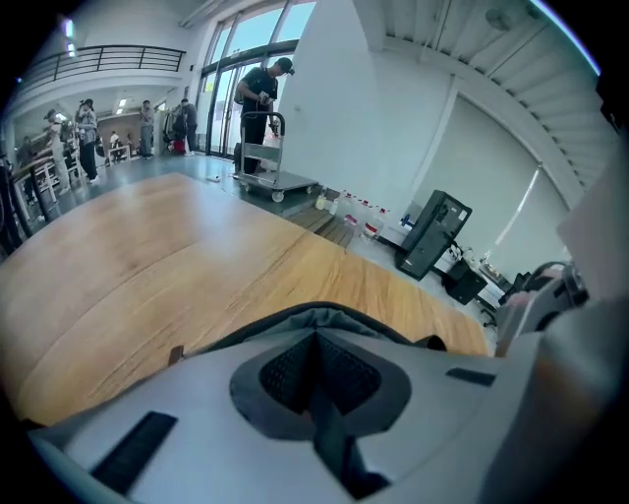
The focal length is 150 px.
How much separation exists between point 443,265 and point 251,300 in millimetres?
2633

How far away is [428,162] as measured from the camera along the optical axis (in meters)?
1.46

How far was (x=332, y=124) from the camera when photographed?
67.71 inches

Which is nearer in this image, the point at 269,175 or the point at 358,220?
the point at 269,175

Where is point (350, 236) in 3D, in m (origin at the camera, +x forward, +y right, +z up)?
(1.867, 0.467, 0.232)

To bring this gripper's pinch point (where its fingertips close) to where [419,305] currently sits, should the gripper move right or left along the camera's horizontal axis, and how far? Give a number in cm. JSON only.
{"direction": "right", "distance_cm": 15.7}

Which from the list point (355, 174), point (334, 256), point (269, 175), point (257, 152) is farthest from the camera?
point (355, 174)

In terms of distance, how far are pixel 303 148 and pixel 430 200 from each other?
78.29 inches

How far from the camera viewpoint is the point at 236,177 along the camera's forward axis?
1424 mm

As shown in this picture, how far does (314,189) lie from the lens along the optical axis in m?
2.21

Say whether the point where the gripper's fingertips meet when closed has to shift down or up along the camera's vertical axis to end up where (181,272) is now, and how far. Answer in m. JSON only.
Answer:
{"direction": "up", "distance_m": 0.031}

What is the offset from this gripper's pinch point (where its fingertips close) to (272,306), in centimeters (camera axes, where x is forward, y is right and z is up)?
(4.6, -5.4, -0.4)

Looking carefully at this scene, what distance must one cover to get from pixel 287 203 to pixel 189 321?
5.506 ft

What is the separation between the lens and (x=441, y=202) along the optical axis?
47.24 inches

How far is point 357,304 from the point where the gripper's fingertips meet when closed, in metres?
0.09

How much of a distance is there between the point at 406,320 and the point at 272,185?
5.081ft

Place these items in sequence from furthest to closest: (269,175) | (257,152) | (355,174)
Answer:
(355,174) → (269,175) → (257,152)

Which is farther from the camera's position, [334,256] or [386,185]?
[386,185]

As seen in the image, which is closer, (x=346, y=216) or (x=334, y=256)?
(x=334, y=256)

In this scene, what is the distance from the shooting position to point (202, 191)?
323mm

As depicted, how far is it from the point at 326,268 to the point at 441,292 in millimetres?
2314

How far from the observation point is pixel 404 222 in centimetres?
193.5

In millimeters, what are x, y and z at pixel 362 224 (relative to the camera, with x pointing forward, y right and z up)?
(2013, 678, 421)

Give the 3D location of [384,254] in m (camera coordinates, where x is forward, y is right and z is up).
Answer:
(1.927, 0.974, 0.003)

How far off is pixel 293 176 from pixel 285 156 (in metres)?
0.57

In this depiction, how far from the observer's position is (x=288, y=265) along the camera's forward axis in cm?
20.8

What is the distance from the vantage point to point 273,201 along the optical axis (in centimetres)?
159.0
